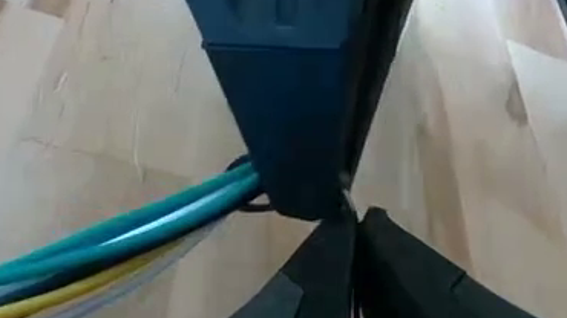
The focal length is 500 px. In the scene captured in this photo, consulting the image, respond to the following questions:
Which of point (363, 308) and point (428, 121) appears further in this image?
point (428, 121)

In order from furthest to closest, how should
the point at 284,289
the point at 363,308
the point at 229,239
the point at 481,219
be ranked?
1. the point at 481,219
2. the point at 229,239
3. the point at 363,308
4. the point at 284,289

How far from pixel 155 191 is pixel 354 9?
0.087 meters

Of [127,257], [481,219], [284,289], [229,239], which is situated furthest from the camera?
[481,219]

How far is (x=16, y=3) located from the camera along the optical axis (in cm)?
14.8

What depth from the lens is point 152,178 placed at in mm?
137

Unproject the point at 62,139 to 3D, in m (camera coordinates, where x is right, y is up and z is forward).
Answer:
(-0.058, 0.005, 0.132)

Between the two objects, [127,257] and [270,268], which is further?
[270,268]

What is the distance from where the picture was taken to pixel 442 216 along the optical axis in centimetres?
17.1

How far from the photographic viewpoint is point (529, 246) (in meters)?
0.177

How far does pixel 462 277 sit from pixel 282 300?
0.089 ft

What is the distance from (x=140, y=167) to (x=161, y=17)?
5.9 centimetres

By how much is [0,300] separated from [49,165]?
0.126ft

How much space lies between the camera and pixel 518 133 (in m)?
0.203

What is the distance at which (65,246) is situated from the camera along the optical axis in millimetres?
107

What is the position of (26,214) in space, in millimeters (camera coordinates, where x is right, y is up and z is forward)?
(-60, -13, 119)

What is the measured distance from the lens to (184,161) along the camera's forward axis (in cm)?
14.4

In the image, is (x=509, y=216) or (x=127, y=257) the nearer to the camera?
(x=127, y=257)

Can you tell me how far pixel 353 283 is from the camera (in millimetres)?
81

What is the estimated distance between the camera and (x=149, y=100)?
150mm

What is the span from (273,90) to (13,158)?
0.082 meters

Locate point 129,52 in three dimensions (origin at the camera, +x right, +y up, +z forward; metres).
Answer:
(-0.048, 0.033, 0.156)
